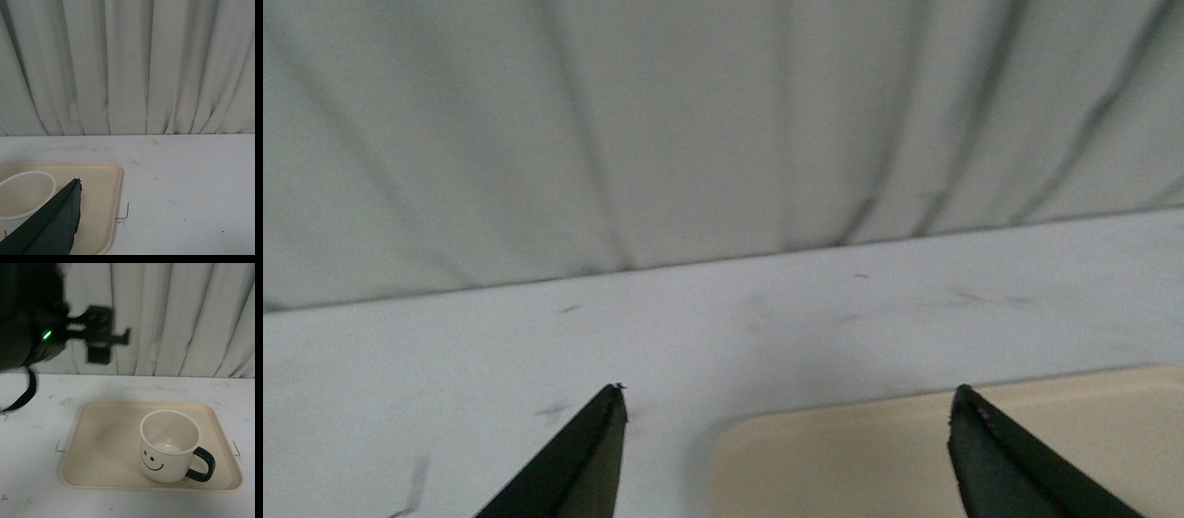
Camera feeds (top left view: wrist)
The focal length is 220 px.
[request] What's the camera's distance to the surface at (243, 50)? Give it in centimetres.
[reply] Maybe 45.1 cm.
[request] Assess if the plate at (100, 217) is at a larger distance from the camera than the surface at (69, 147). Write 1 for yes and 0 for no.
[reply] 0
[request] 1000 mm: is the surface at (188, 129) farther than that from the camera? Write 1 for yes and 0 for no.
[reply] 0
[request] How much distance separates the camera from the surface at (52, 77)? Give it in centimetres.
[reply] That's 50.8 cm.
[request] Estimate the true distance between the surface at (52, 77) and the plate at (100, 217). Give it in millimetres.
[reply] I'd say 318 mm.
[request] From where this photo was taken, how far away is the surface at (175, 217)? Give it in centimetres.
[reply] I'd say 38.7 cm.
